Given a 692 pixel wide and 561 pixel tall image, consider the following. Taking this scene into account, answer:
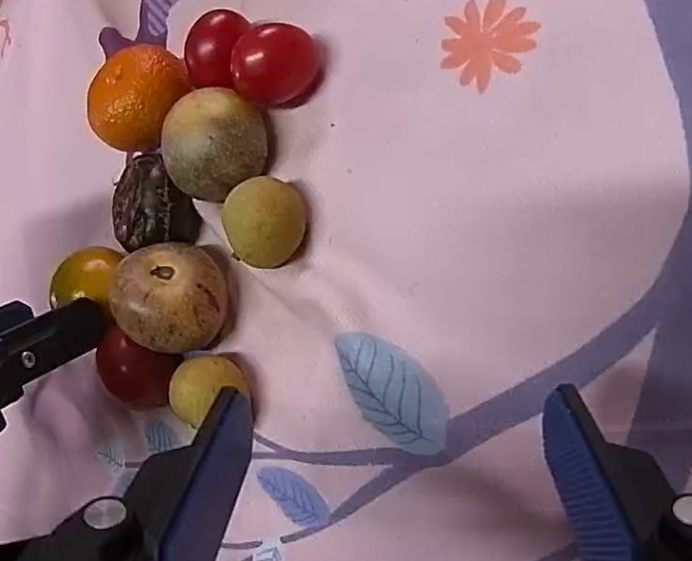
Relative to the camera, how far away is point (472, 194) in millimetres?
163

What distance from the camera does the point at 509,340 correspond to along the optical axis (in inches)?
5.95

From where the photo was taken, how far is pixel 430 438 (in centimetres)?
15.8

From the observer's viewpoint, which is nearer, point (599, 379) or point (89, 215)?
point (599, 379)

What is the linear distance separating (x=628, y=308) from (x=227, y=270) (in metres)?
0.135

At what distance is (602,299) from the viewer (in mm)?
140

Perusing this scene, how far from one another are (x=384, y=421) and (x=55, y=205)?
21.8 cm

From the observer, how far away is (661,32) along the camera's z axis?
0.449 ft

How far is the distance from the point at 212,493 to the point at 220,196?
0.126 meters

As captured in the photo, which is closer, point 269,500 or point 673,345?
point 673,345

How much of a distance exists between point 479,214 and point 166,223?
0.374 feet

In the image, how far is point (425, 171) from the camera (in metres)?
0.172

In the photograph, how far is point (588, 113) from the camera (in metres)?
0.147

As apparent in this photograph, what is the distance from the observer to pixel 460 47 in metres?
0.171

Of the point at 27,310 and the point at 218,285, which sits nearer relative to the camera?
the point at 218,285

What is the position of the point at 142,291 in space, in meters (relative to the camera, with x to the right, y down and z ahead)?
(-0.068, 0.004, 0.186)

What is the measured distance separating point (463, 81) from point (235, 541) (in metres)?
0.170

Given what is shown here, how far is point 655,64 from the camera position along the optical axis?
0.451 feet

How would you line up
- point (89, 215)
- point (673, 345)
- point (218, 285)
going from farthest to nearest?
point (89, 215), point (218, 285), point (673, 345)

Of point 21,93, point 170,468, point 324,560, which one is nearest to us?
point 170,468

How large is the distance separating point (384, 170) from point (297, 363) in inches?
2.63

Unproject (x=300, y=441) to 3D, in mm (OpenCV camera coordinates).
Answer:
(-15, 51, 181)

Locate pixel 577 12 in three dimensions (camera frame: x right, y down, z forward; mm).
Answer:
(68, -80, 151)
